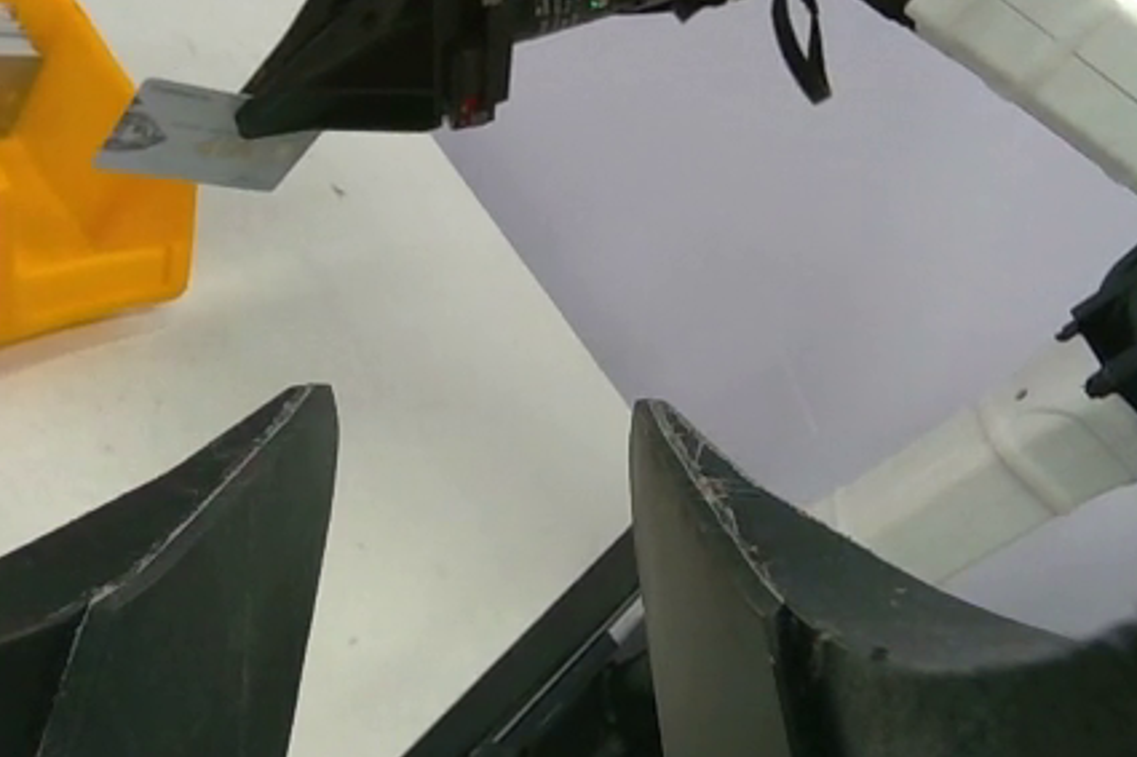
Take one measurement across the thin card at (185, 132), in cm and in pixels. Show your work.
True size ≈ 7.9 cm
Opposite edges: (118, 122), (306, 150)
Size in the image = √((306 − 118)² + (150 − 122)²) = 190 px
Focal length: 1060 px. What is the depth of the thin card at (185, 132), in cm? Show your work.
Distance = focal length × true size ÷ size in the image = 1060 × 7.9 ÷ 190 = 44.1 cm
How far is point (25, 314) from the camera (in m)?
0.442
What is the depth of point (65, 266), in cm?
46.2
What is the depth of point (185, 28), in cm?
74.2
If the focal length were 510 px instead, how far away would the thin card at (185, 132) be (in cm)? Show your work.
Distance = focal length × true size ÷ size in the image = 510 × 7.9 ÷ 190 = 21.2 cm
